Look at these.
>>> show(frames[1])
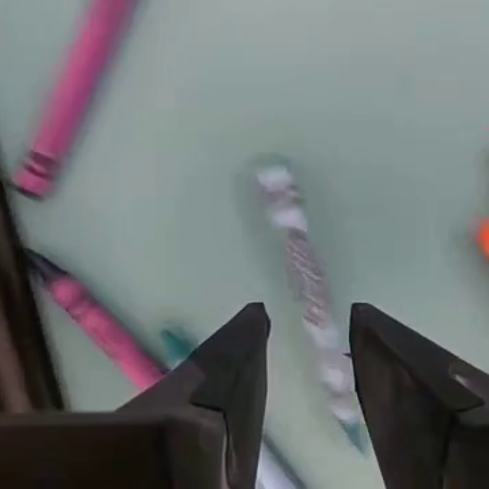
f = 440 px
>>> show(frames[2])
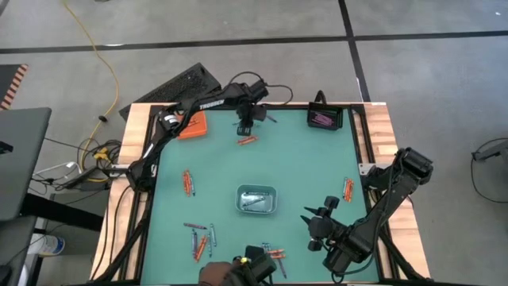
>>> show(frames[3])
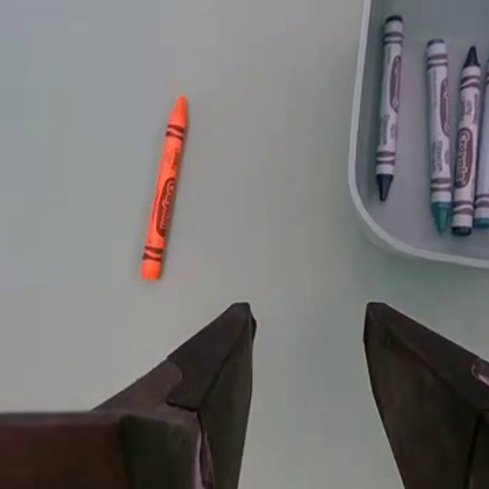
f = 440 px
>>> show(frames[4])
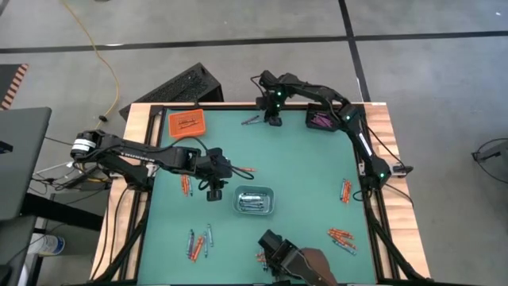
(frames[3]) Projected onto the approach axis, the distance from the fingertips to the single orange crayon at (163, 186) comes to 10 cm.
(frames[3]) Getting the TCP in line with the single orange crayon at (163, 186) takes 6 cm to the left and 1 cm up.
